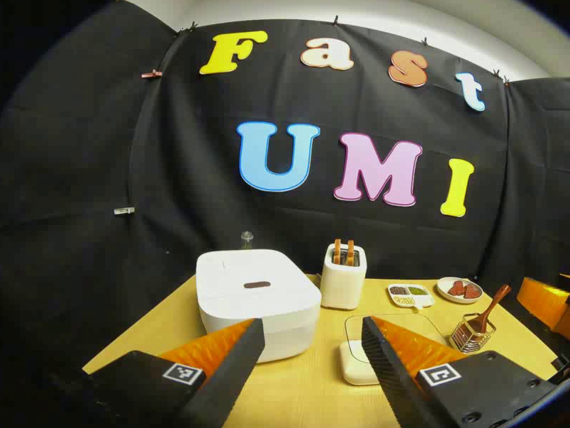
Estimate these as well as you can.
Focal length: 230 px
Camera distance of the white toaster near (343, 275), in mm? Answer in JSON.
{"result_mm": 589}
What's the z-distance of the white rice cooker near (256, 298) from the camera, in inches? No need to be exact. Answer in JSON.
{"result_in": 14}
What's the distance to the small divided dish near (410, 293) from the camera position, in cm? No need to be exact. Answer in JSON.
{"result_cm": 65}
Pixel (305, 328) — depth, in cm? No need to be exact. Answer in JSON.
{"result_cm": 37}
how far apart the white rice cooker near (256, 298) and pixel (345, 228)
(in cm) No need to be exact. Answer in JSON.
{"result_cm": 60}
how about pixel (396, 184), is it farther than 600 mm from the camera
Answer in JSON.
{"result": true}
